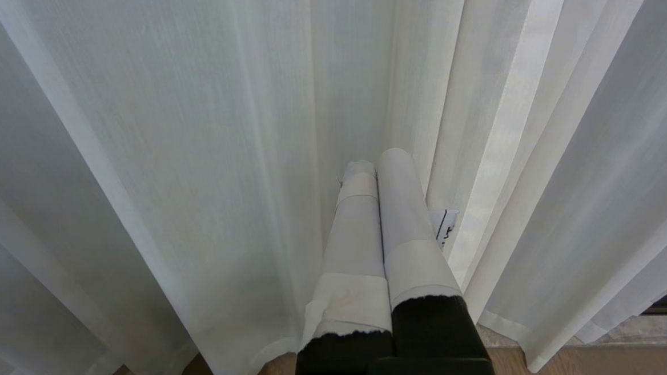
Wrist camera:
I'd like to know the distance between the wooden floor at pixel (607, 368) and pixel (25, 271).
[a] 10.66 meters
[b] 5.16 meters
[c] 1.21 meters
[d] 2.49 meters
-> [c] 1.21 meters
Given pixel (25, 271) and the wooden floor at pixel (607, 368), return the one farther from the camera.
[a] pixel (25, 271)
[b] the wooden floor at pixel (607, 368)
-> [b] the wooden floor at pixel (607, 368)
Depth of pixel (199, 303) from the viewer?
[a] 0.65 meters
[b] 1.13 meters
-> [a] 0.65 meters
From this vantage point, how far off is pixel (514, 367)?
[a] 1.36 meters
[b] 0.87 meters
[c] 2.13 meters
[d] 0.55 meters
-> [b] 0.87 meters
